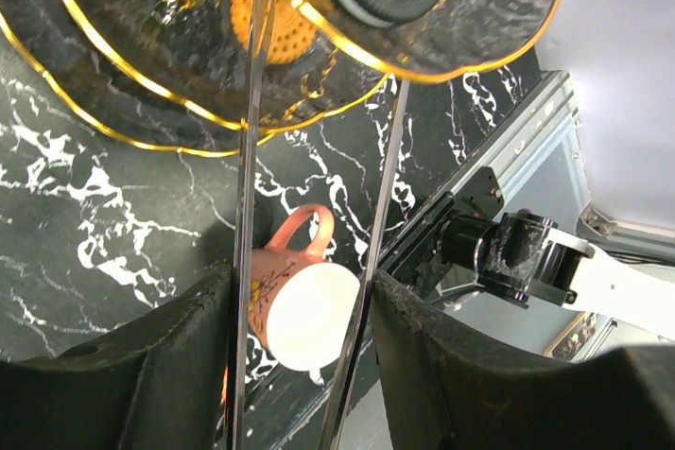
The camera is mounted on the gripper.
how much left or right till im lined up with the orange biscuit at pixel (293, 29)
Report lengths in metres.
left 0.005 metres

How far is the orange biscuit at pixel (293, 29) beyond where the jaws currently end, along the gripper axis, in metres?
~0.136 metres

